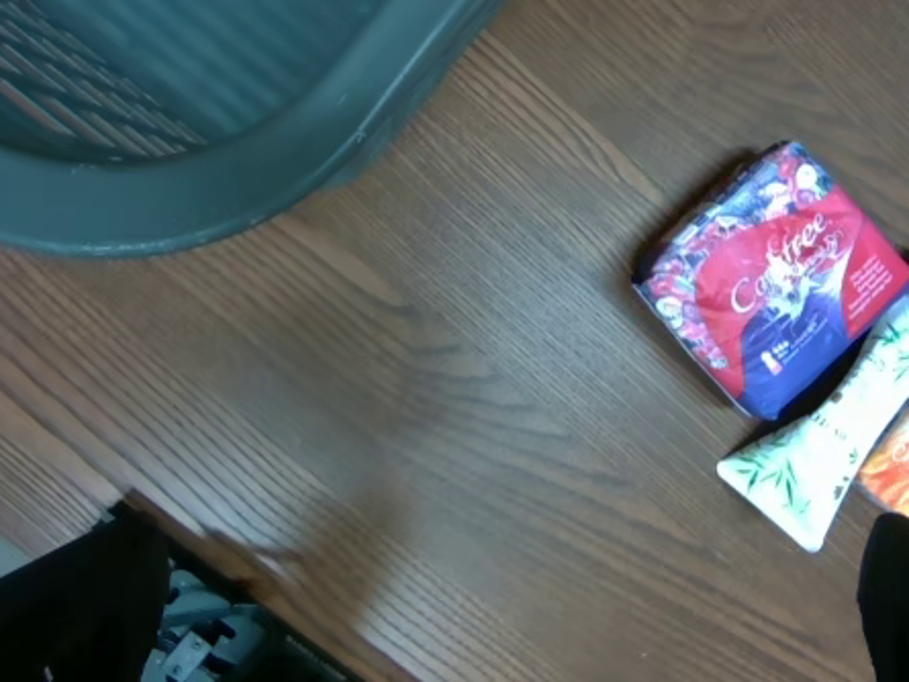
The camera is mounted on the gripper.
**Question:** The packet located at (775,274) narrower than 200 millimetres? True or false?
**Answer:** True.

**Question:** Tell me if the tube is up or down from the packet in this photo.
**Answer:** Down.

